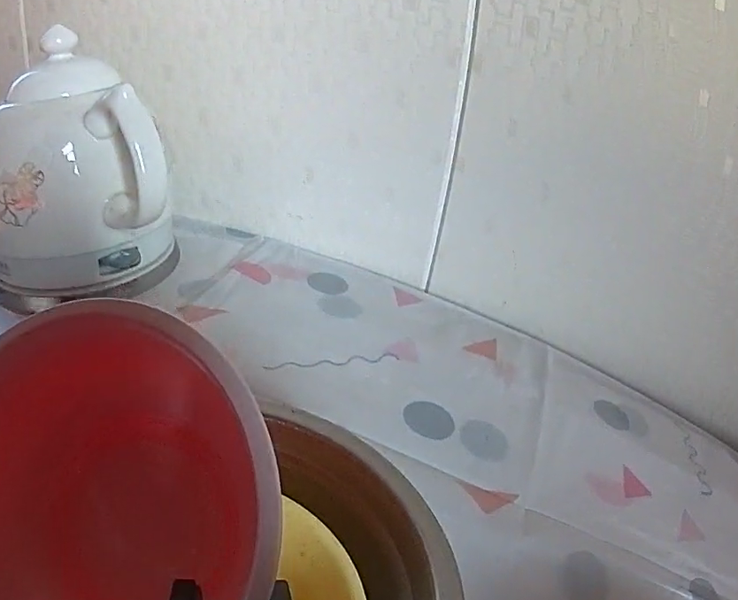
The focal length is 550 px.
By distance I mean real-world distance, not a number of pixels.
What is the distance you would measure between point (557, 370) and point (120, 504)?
1.046 feet

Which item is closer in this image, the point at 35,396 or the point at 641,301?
the point at 35,396

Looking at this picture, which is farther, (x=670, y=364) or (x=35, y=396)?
(x=670, y=364)

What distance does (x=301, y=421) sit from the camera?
21.1 centimetres

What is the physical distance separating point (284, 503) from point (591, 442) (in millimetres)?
223

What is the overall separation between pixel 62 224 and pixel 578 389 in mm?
362

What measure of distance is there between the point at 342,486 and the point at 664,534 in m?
0.211

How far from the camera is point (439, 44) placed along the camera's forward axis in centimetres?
35.0

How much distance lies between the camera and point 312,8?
14.04 inches

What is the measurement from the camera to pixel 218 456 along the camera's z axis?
0.145 m

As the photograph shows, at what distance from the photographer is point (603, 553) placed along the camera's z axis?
24.7cm

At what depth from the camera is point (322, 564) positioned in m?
0.169

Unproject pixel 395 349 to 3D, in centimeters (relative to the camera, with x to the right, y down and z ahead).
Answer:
(1.8, 3.1, 35.7)

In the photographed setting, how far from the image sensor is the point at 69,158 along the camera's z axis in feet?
0.961

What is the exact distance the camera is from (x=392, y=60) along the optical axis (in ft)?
1.196

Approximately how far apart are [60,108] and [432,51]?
0.798 ft

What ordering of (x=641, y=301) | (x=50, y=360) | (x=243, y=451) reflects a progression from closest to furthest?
(x=243, y=451)
(x=50, y=360)
(x=641, y=301)

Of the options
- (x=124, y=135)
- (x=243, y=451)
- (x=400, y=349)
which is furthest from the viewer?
(x=400, y=349)

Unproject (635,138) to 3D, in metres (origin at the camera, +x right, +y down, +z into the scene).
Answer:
(0.189, -0.122, 0.338)

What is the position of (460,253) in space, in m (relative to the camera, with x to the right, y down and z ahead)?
(0.071, -0.038, 0.419)

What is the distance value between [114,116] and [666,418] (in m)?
0.422

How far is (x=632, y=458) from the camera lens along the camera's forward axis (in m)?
0.319

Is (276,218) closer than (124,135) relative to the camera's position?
No
